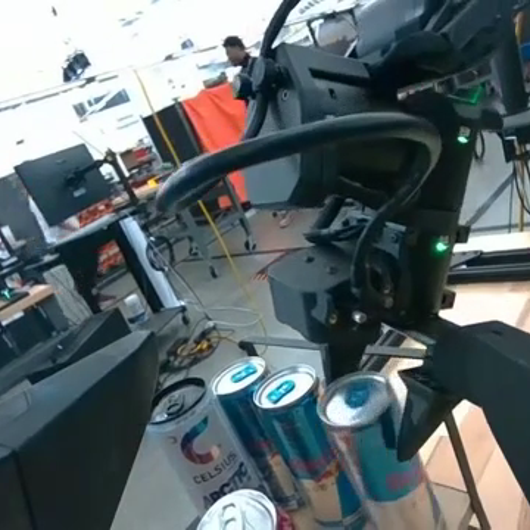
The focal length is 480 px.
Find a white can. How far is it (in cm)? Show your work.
Location: (187, 427)
Edge pixels: (171, 464), (230, 430)
Apparent span = √((230 − 171)² + (464 − 430)²) = 68 px
Real span ≈ 4.9 cm
Distance = focal length × real span ÷ apparent span = 480 × 4.9 ÷ 68 = 34.6 cm
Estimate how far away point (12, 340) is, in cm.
268.3
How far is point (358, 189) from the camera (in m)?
0.238
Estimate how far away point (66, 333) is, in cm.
264.6
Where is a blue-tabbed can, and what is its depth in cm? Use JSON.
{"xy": [361, 410], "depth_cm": 30.3}
